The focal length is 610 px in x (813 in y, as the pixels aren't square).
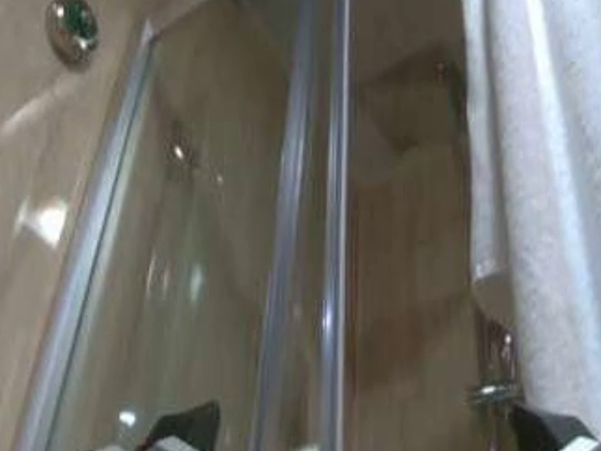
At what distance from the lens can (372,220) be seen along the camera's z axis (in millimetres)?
1813

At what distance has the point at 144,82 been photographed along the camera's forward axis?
43.43 inches

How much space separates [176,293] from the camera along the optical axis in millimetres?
966

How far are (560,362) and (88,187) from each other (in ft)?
2.467

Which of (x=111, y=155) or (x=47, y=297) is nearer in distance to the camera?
(x=47, y=297)

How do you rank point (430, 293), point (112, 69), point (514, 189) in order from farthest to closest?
point (430, 293)
point (112, 69)
point (514, 189)

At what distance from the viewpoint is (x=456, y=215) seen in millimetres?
1616

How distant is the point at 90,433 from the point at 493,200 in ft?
1.865

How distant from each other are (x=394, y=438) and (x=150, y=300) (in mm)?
757

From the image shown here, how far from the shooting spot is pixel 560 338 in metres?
0.507

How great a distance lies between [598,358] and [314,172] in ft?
1.176

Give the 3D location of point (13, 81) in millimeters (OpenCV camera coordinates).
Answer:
(-422, -161, 919)

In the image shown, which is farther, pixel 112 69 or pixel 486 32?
pixel 112 69

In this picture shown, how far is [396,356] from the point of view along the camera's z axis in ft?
5.133

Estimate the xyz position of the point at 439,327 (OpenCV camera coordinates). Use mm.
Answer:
(355, 193, 1522)

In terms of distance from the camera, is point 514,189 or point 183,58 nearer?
point 514,189

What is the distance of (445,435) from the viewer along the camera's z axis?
1.396 metres

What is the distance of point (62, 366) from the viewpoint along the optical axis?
842 mm

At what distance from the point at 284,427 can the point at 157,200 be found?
54.0 centimetres

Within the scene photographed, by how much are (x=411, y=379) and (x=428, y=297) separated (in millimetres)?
174

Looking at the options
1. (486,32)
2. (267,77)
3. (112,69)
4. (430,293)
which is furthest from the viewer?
(430,293)

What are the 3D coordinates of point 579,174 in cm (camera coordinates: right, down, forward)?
(27.3, -3.8, 57.7)

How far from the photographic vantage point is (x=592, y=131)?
1.898 ft
